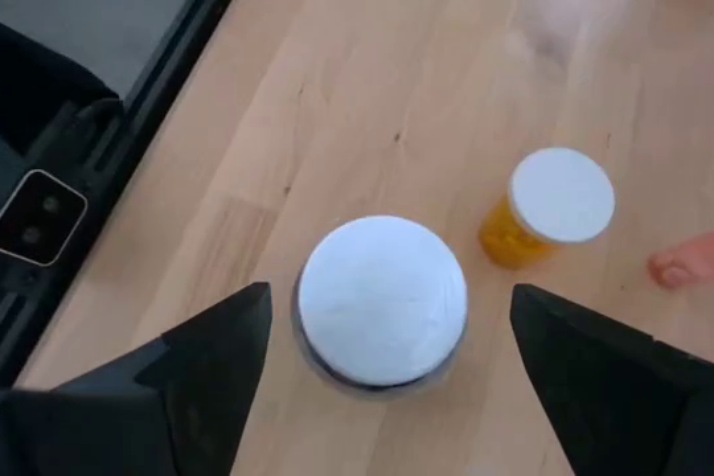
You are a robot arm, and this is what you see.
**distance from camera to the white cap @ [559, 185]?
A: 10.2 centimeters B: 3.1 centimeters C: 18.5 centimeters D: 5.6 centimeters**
C: 18.5 centimeters

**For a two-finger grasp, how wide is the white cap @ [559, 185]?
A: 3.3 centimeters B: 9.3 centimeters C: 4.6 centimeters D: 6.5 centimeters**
C: 4.6 centimeters

